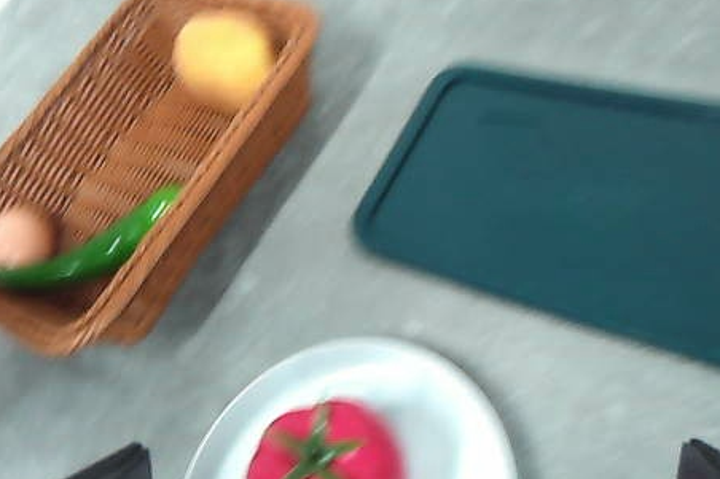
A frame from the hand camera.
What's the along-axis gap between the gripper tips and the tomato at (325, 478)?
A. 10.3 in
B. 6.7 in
B.
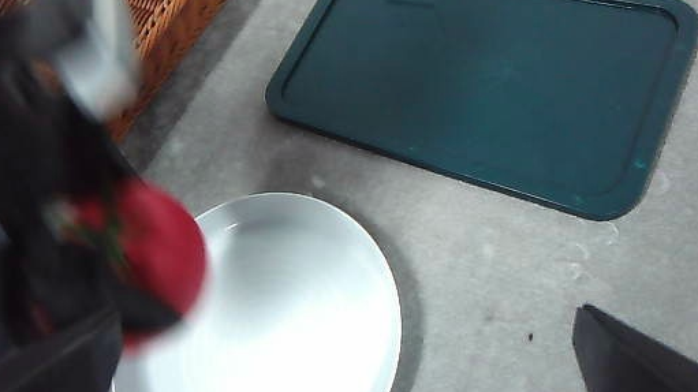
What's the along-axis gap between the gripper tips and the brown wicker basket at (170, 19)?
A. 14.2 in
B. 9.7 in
A.
